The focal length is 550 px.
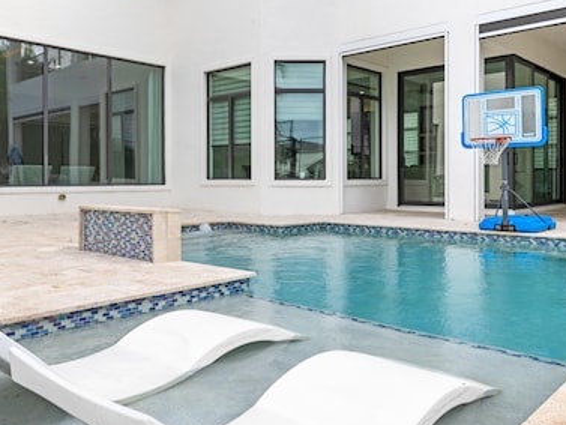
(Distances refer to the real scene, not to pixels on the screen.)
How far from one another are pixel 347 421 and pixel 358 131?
8.63m

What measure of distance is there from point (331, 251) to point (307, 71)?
4325 mm

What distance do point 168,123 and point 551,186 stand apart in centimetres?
767

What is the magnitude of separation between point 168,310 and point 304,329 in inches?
35.8

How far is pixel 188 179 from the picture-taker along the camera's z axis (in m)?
10.8

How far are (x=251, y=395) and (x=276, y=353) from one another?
1.69 feet

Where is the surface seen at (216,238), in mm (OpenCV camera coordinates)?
(-919, 348, 7599)

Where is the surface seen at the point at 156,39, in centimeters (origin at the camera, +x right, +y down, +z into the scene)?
(-254, -347, 1082)

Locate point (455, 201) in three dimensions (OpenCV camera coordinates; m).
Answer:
(2.57, -0.16, 8.31)

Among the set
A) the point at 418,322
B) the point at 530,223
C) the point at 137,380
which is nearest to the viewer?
the point at 137,380

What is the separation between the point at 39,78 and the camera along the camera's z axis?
9.09 metres

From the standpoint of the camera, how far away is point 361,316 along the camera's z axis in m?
3.58

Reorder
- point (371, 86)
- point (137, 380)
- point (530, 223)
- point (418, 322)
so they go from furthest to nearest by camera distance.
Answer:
1. point (371, 86)
2. point (530, 223)
3. point (418, 322)
4. point (137, 380)

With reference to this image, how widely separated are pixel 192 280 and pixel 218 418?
1.71 meters

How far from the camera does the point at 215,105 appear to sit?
10.4 metres

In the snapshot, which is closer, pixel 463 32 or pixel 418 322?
pixel 418 322

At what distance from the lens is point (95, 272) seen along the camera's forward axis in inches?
157

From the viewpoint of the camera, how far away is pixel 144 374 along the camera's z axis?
2.36m

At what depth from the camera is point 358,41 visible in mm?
9164

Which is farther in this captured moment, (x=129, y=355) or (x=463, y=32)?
(x=463, y=32)

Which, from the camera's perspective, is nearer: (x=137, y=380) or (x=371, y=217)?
(x=137, y=380)

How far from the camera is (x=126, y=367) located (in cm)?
242

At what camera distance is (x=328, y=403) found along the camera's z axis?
196cm
